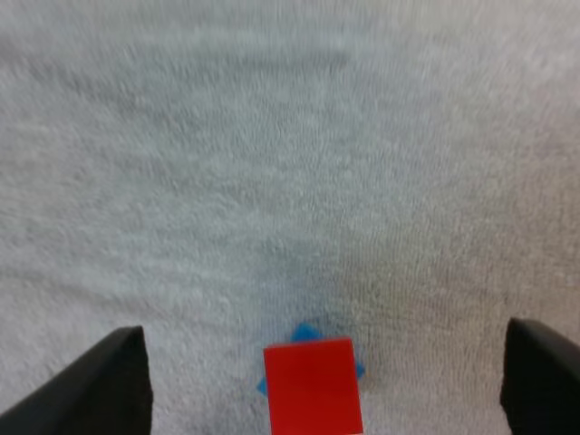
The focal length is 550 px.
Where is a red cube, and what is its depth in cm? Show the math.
Position in the image: (313, 386)
Opposite edges: (268, 394), (357, 385)
Apparent size = sqrt((357 - 268)^2 + (394 - 385)^2) = 89 px
Actual size ≈ 3.8 cm
Depth = focal length * actual size / apparent size = 550 * 3.8 / 89 = 23.5 cm
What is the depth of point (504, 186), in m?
0.315
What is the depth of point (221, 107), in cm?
32.0
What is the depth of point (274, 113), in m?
0.320
